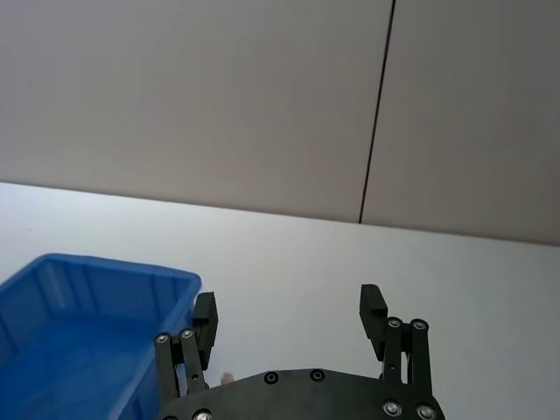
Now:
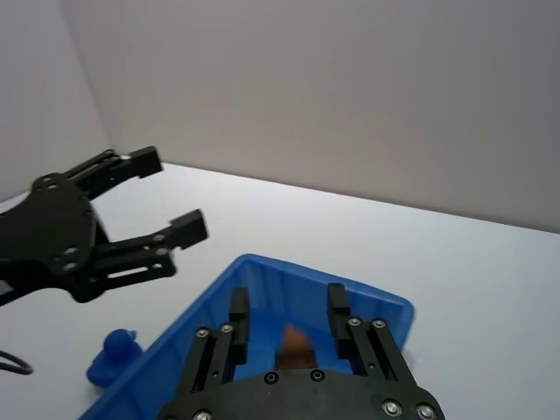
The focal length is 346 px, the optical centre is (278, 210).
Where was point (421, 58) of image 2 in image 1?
[222, 79]
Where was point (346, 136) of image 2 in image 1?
[168, 146]
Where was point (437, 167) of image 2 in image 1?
[247, 172]
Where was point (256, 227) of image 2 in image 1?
[77, 236]
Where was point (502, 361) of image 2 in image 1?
[283, 318]
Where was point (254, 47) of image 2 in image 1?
[68, 57]
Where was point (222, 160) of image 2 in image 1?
[43, 174]
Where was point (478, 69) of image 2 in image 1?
[265, 91]
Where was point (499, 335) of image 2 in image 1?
[283, 299]
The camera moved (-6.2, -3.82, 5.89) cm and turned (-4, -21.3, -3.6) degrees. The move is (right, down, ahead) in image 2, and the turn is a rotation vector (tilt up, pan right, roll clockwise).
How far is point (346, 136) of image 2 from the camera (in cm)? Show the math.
Match in image 1: (168, 146)
Lens distortion: small
Without the rotation = (168, 146) rotated by (4, 21.3, 3.6) degrees = (304, 121)
Disparity in x = 304 - 346 = -42 px
Pixels from centre = 304 - 278 = 26 px
Depth = (focal length * move right - pixels from centre * move ahead) / disparity = (346 * (-6.2) - 26 * 5.89) / (-42) = (-2145.2 - 153.14) / (-42) = -2298.34 / (-42) = 54.7 cm
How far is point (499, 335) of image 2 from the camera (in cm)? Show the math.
Match in image 1: (283, 299)
Lens distortion: small
Without the rotation = (283, 299) rotated by (4, 21.3, 3.6) degrees = (412, 283)
Disparity in x = 412 - 499 = -87 px
Pixels from centre = 412 - 278 = 134 px
Depth = (focal length * move right - pixels from centre * move ahead) / disparity = (346 * (-6.2) - 134 * 5.89) / (-87) = (-2145.2 - 789.26) / (-87) = -2934.46 / (-87) = 33.7 cm
